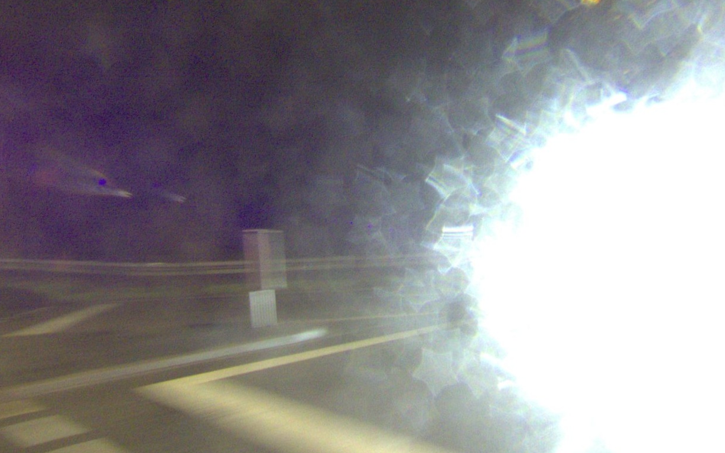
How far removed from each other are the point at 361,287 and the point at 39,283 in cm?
901

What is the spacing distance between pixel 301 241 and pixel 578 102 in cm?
2027

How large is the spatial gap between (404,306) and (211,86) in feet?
37.6

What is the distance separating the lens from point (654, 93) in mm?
84353

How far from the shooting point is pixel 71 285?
14.7m

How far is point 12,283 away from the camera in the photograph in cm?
1585

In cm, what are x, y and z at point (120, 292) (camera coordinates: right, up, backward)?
(-576, -150, -1343)

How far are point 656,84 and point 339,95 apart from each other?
2460 inches

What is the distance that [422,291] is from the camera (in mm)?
12947

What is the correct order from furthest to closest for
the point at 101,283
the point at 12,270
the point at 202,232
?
1. the point at 202,232
2. the point at 12,270
3. the point at 101,283

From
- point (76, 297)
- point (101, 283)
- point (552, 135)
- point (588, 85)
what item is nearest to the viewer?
point (76, 297)

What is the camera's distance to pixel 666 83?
83.5m

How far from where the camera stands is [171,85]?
78.8 ft

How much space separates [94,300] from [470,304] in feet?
27.4

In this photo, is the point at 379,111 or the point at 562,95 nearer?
the point at 562,95

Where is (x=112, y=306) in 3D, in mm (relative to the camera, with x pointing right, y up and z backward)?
(-5058, -1575, -11428)

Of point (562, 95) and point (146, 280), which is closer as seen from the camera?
point (146, 280)

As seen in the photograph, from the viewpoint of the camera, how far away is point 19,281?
16.3 m

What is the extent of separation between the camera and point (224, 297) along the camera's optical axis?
13565mm

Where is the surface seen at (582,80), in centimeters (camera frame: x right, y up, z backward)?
(1250, 810, -3523)

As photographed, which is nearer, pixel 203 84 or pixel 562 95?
pixel 203 84

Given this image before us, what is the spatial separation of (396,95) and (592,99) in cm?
1203

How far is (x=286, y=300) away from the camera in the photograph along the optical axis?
1184 centimetres
